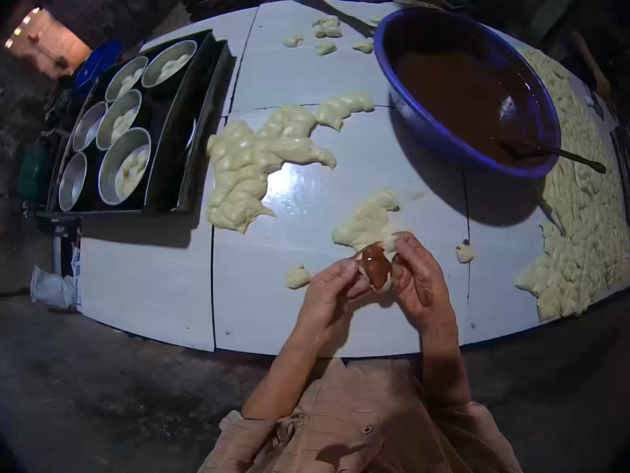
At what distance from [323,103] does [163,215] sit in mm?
385

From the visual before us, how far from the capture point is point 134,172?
1.193 ft

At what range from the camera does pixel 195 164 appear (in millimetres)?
423

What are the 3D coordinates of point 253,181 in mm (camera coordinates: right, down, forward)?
(-112, -101, 426)

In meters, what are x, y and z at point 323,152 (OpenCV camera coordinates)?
(0.016, -0.151, 0.420)

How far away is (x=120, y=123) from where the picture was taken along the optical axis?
38.8 centimetres

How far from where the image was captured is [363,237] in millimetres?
403

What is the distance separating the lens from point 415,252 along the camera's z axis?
303 mm

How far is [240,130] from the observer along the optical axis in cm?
44.7

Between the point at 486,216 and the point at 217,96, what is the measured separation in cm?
62.9

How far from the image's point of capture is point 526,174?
0.871 feet

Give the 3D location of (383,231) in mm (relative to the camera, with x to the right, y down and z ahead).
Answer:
(120, -10, 412)

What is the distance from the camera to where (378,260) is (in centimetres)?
31.0

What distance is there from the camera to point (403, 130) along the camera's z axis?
41.8cm
